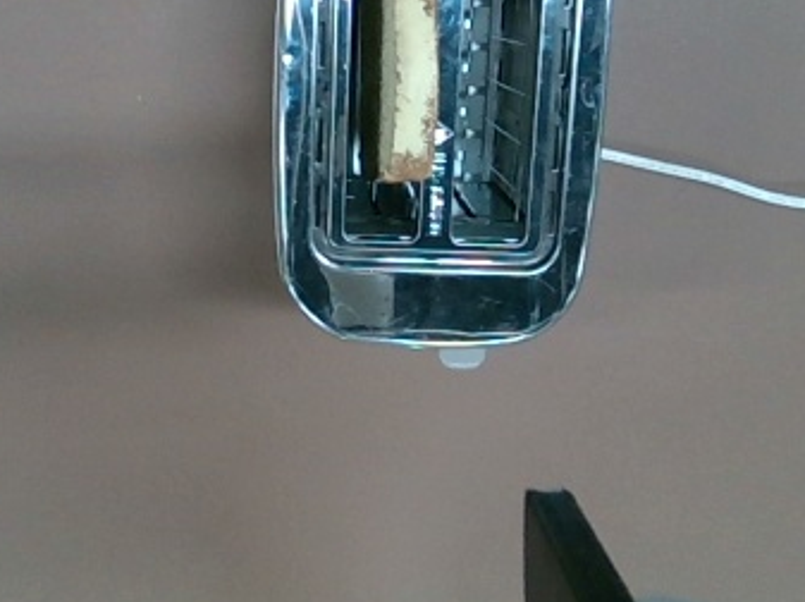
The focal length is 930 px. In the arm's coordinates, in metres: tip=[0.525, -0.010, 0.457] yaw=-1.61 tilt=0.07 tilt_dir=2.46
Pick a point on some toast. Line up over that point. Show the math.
Toast: pixel (407, 63)
Where the gripper would land: (310, 195)
Error right in the image ~ 0.043 m
Error up in the image ~ 0.065 m
Image right, in the arm's axes = (cos(yaw), sin(yaw)) = (cos(-1.61), sin(-1.61)) = (-0.039, -0.999)
Image up, in the arm's axes = (-sin(yaw), cos(yaw)) = (0.999, -0.039)
Move = error right * image right + error up * image up = 0.043 * (-0.039, -0.999) + 0.065 * (0.999, -0.039) = (0.063, -0.045) m
Target = tip + move = (0.525, -0.010) + (0.063, -0.045) = (0.588, -0.055) m
Length of the move = sqrt(0.063**2 + (-0.045)**2) = 0.077 m
Lined up before the move (within 0.02 m)? 0.077 >= 0.02, so no
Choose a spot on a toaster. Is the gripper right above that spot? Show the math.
Toaster: pixel (440, 134)
Where the gripper would land: (310, 195)
Error right in the image ~ 0.062 m
Error up in the image ~ 0.029 m
Image right, in the arm's axes = (cos(yaw), sin(yaw)) = (cos(-1.61), sin(-1.61)) = (-0.039, -0.999)
Image up, in the arm's axes = (-sin(yaw), cos(yaw)) = (0.999, -0.039)
Move = error right * image right + error up * image up = 0.062 * (-0.039, -0.999) + 0.029 * (0.999, -0.039) = (0.027, -0.063) m
Target = tip + move = (0.525, -0.010) + (0.027, -0.063) = (0.552, -0.073) m
Length of the move = sqrt(0.027**2 + (-0.063)**2) = 0.069 m
Lined up (within 0.02 m)? 0.069 >= 0.02, so no
